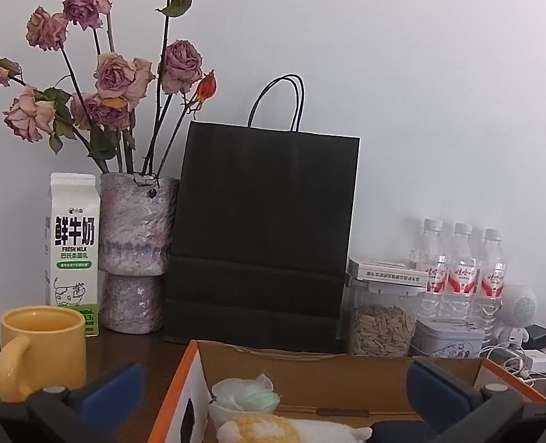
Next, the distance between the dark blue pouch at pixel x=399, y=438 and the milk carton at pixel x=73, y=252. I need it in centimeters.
46.8 centimeters.
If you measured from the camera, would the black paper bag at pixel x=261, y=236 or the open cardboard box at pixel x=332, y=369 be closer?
The open cardboard box.
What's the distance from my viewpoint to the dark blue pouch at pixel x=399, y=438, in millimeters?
306 millimeters.
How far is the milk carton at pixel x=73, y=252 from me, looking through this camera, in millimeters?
527 millimeters.
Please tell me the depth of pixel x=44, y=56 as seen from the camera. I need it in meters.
0.683 meters.
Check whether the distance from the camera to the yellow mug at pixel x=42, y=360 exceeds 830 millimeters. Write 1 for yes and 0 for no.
0
